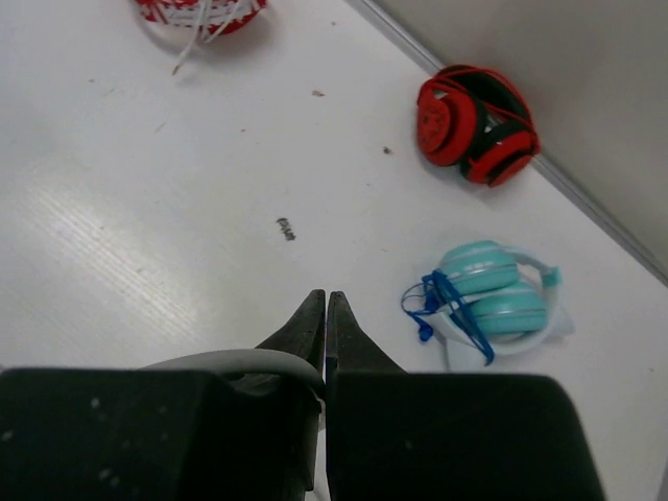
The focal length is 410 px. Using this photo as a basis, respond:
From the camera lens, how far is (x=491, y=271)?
42.2cm

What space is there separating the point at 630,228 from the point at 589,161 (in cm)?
12.9

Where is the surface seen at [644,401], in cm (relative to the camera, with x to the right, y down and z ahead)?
(39.2, 20.0, 52.7)

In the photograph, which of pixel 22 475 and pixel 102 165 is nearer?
pixel 22 475

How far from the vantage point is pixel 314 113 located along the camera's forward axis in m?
0.50

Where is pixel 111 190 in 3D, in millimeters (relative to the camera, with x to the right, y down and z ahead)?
(-233, -57, 408)

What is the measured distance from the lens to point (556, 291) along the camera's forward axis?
1.529 ft

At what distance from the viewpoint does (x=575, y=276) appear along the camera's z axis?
0.55m

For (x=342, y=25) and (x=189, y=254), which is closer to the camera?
(x=189, y=254)

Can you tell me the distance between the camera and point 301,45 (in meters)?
0.52

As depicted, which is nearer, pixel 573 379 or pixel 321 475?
pixel 321 475

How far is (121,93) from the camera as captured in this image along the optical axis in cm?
43.6

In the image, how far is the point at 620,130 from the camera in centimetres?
51.1

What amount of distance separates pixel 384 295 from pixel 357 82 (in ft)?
0.91

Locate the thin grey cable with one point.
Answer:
[245,358]

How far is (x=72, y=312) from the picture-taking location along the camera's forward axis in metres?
0.37

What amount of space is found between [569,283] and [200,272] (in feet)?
1.52

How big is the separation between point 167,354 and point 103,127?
0.24m
